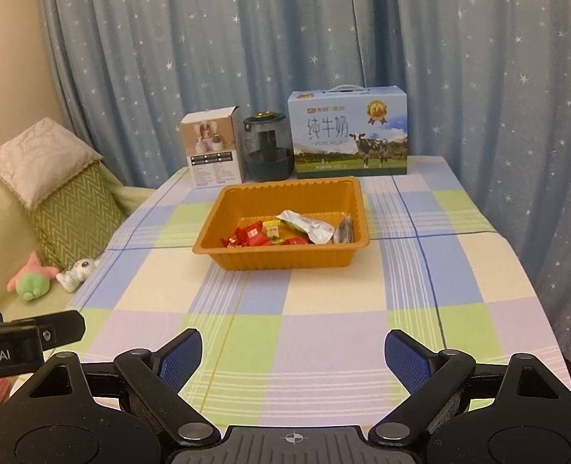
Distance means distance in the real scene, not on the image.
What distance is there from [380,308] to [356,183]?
10.24 inches

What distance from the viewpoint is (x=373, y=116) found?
726 millimetres

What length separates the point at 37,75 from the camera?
124.7 cm

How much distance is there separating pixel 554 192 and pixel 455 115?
422mm

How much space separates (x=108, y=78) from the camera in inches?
51.08

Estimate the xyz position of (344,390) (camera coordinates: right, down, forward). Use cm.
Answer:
(6.7, 17.9, 35.0)

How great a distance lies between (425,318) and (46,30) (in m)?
1.993

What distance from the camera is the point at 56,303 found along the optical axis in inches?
40.67

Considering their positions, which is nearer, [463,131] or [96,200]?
[463,131]

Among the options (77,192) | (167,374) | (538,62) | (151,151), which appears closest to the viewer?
(167,374)

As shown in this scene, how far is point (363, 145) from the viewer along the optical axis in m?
0.766

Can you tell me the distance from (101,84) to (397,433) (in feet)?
5.581

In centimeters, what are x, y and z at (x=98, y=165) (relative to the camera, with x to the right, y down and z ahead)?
(-85.4, -31.5, 135.5)

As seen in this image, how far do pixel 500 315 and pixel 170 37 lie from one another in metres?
1.285

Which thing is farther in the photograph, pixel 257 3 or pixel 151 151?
pixel 151 151

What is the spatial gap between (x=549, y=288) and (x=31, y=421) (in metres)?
1.434

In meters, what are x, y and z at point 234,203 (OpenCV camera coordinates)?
(-0.104, -0.058, 0.677)

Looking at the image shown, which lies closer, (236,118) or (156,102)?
(236,118)

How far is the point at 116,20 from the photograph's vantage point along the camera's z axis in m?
1.099

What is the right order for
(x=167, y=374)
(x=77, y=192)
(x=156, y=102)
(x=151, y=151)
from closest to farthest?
(x=167, y=374), (x=77, y=192), (x=156, y=102), (x=151, y=151)

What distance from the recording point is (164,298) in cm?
52.6

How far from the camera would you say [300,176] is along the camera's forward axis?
32.52 inches

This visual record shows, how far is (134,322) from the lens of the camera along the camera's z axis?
484mm
